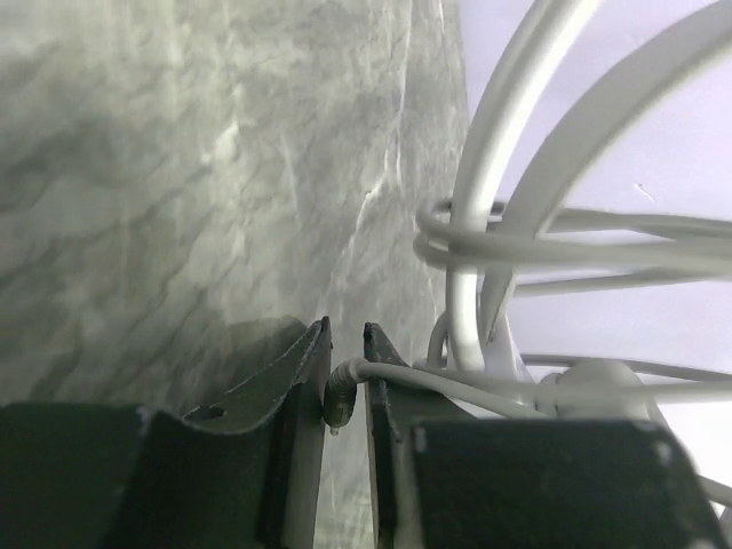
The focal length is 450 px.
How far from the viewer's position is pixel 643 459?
31 millimetres

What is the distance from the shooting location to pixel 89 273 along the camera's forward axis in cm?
8.2

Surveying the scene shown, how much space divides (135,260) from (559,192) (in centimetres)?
8.6

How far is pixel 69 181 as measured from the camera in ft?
0.257

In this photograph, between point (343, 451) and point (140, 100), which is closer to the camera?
point (140, 100)

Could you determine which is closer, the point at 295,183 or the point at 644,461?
the point at 644,461

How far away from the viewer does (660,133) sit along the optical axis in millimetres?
382

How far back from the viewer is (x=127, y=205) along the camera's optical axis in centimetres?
8.9

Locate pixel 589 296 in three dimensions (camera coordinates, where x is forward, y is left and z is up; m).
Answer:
(0.466, -0.235, -0.020)

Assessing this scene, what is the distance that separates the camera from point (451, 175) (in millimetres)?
316

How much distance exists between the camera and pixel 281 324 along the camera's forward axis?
0.135 m

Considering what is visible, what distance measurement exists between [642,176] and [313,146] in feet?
1.211

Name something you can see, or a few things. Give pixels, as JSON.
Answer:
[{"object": "wrapped band", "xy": [515, 229]}]

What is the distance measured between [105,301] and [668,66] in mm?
109

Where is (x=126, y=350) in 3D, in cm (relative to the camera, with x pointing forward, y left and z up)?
(8.8, 4.7, -1.5)

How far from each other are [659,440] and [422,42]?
27.2 centimetres

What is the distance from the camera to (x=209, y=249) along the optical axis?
0.357 feet
